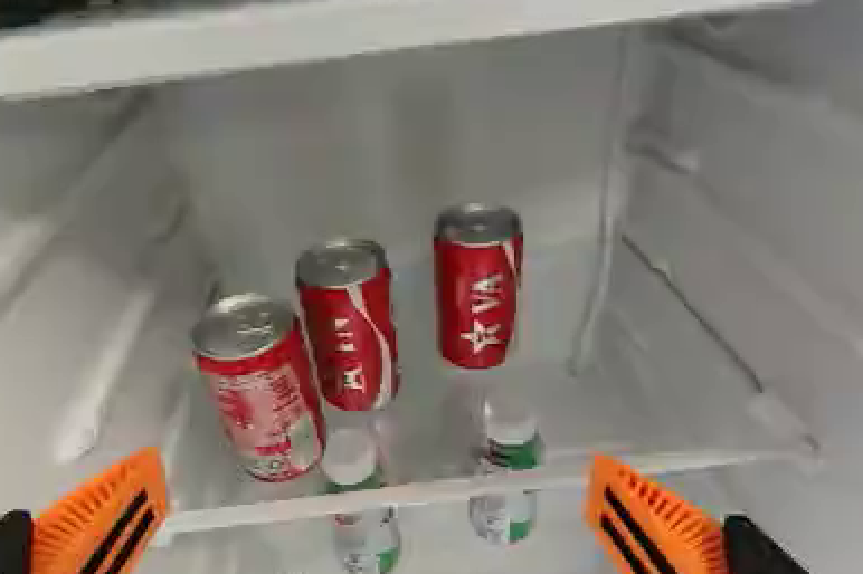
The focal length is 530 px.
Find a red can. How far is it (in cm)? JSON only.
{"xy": [345, 278], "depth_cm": 30.6}
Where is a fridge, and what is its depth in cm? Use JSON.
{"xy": [812, 97], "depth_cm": 27.3}
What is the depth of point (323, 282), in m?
0.305
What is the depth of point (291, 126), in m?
0.437
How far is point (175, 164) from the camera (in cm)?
42.6
